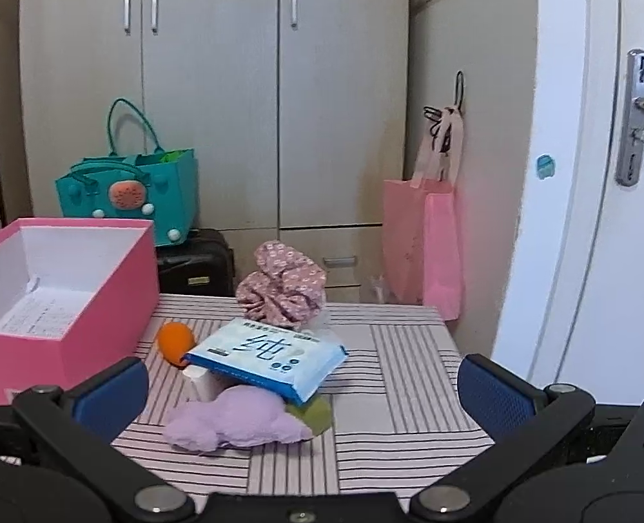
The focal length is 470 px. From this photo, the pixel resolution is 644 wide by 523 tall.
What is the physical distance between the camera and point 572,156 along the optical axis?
659mm

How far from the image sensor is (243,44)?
3.673ft

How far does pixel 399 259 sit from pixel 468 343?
11.68 inches

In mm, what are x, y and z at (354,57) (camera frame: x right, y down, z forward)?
(88, -535, 1183)

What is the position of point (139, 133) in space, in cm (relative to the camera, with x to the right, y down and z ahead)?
(-47.2, -33.2, 115.4)

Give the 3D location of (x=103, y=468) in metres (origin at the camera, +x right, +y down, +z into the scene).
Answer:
(-0.032, 0.031, 0.061)

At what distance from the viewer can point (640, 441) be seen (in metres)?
0.06

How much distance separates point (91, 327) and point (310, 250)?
1013mm

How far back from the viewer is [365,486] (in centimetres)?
34.5

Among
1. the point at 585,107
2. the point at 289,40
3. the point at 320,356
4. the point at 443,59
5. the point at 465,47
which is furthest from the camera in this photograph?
the point at 289,40

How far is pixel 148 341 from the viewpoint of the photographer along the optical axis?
51.9 cm

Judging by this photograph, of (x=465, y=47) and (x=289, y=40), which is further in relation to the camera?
(x=289, y=40)

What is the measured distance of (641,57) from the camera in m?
0.58

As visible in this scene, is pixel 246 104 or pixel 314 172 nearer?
pixel 246 104

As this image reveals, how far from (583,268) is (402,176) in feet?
2.28

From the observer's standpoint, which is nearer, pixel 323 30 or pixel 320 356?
pixel 320 356

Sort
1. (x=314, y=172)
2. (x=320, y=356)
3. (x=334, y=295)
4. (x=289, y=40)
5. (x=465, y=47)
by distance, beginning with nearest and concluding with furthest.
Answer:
(x=320, y=356) → (x=465, y=47) → (x=289, y=40) → (x=314, y=172) → (x=334, y=295)

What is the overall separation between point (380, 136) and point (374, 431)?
1.01 meters

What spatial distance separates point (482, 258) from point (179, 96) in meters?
0.83

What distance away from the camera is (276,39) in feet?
3.70

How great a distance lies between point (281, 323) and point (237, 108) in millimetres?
873

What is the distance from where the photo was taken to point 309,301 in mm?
466

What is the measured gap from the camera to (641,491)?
5.1 cm
